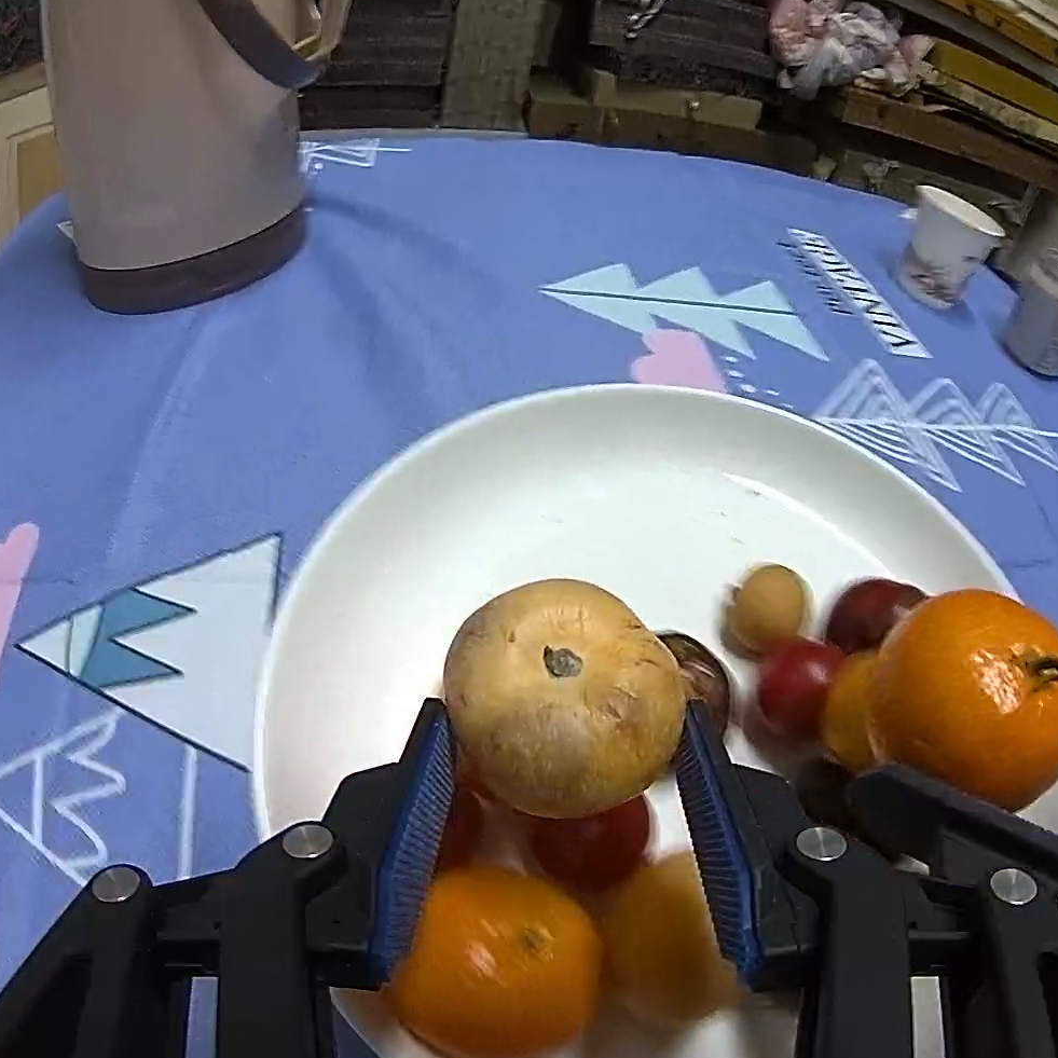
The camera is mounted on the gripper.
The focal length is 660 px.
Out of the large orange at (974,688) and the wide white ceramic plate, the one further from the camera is the wide white ceramic plate.
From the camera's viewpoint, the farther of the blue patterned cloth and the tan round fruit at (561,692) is the blue patterned cloth.
